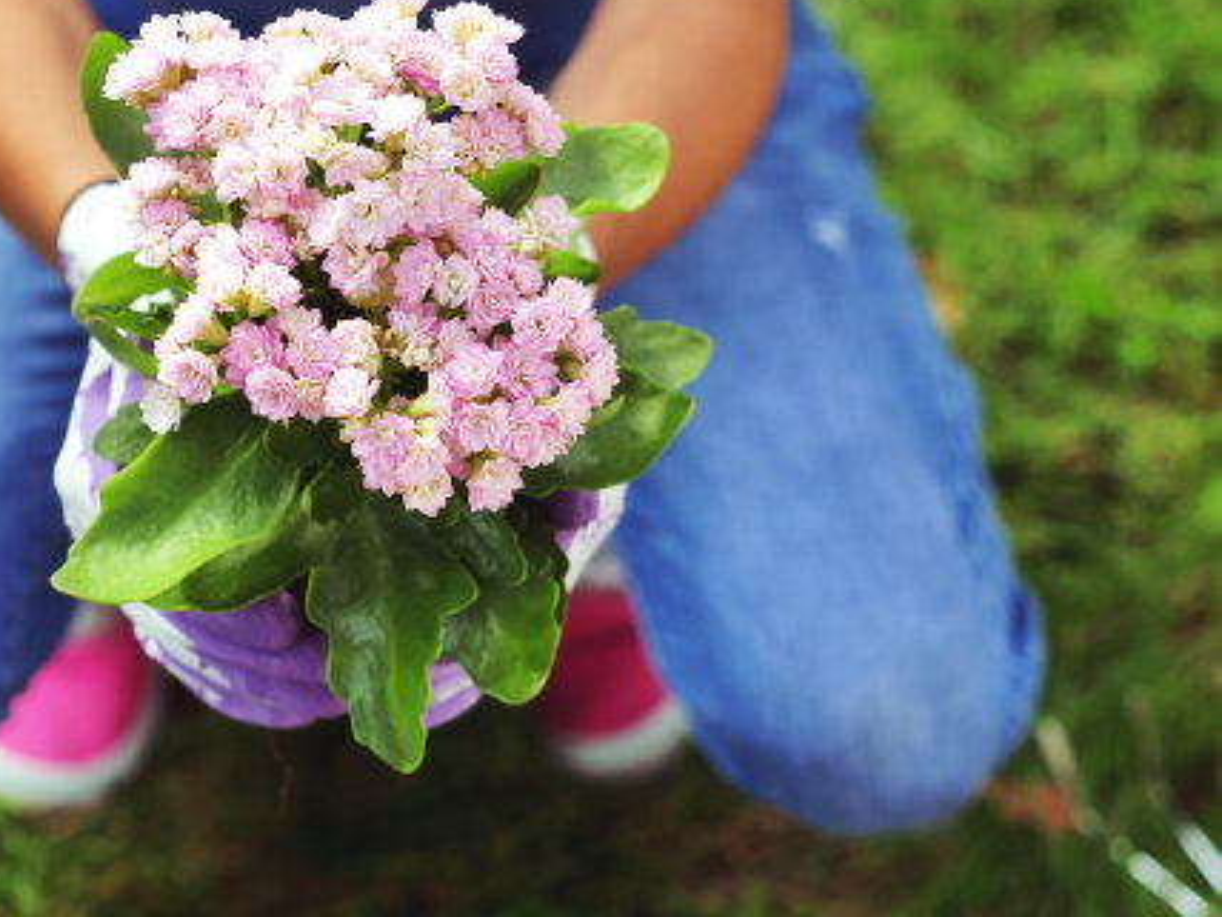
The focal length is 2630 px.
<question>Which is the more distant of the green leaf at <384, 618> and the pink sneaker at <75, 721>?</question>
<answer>The pink sneaker</answer>
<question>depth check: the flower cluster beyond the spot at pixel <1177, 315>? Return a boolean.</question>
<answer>False</answer>
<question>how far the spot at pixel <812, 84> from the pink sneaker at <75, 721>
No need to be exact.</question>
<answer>16 in</answer>
